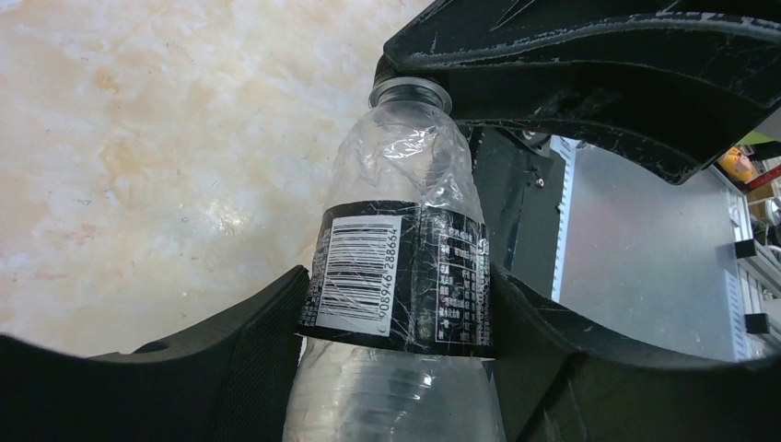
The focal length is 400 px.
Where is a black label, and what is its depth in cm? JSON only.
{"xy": [397, 298], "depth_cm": 10.4}
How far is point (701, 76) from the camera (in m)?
0.12
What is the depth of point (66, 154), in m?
0.20
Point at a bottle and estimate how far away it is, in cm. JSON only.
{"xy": [378, 395], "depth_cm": 9.9}
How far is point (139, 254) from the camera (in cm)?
20.6
